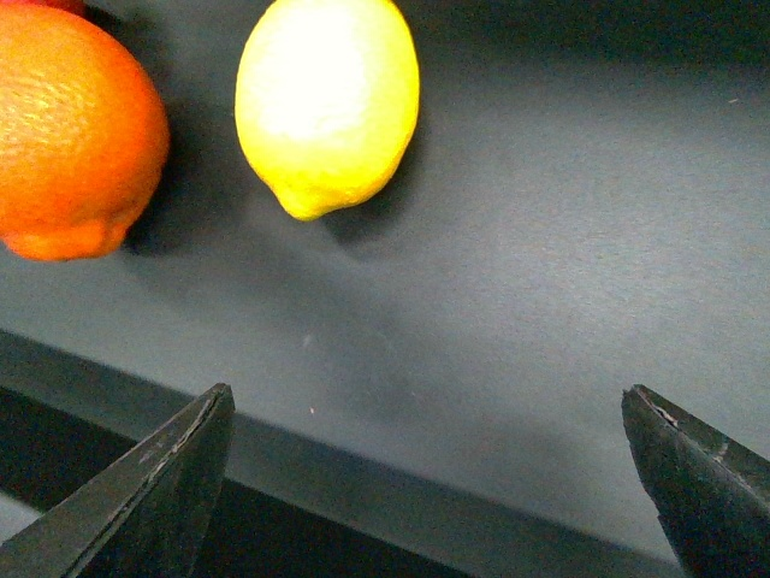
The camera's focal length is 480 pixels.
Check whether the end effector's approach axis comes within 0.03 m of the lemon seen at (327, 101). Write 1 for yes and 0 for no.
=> 0
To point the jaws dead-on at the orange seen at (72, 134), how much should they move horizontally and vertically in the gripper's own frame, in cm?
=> The gripper should go 11 cm left and 4 cm up.
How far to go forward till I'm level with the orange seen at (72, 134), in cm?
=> I'd say 9 cm.
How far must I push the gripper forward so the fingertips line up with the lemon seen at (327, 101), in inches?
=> I'd say 3 in.
